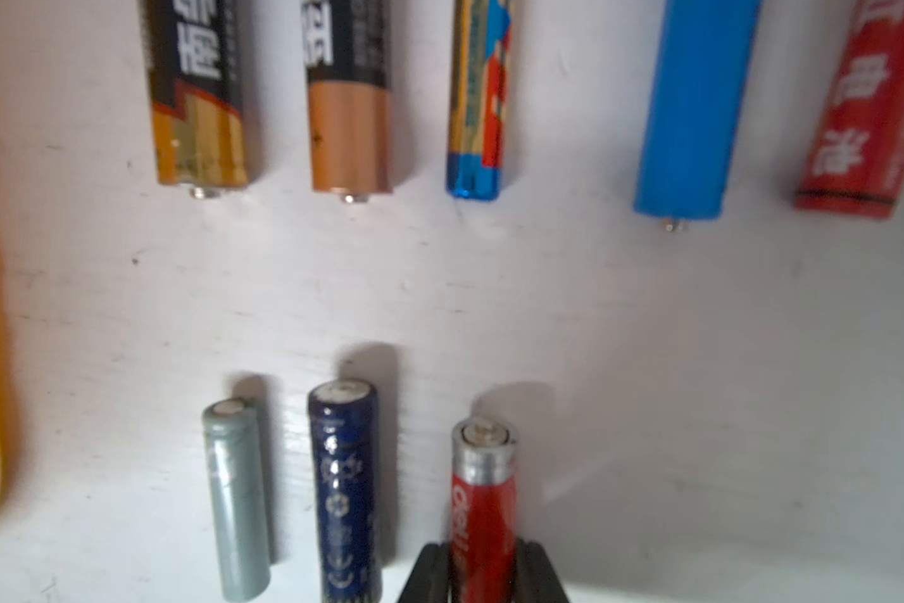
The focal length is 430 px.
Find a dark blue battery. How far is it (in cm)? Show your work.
Pixel: (342, 405)
Edges: (316, 501), (375, 500)
Size in the image = sqrt((375 - 316)^2 + (501 - 500)^2) = 59 px
True size ≈ 1.1 cm
Distance from the camera = focal length * true size / size in the image = 430 * 1.1 / 59 = 8.0 cm
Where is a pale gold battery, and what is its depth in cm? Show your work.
Pixel: (351, 107)
Edges: (311, 142), (391, 140)
Size in the image = sqrt((391 - 311)^2 + (142 - 140)^2) = 80 px
True size ≈ 1.3 cm
Distance from the camera = focal length * true size / size in the image = 430 * 1.3 / 80 = 7.0 cm
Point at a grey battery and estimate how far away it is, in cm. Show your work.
Pixel: (232, 424)
Edges: (228, 399), (249, 600)
Size in the image = sqrt((249 - 228)^2 + (600 - 399)^2) = 202 px
True size ≈ 4.4 cm
Distance from the camera = focal length * true size / size in the image = 430 * 4.4 / 202 = 9.4 cm
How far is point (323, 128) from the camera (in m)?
0.068
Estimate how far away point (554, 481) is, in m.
0.093
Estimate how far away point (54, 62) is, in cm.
7.9
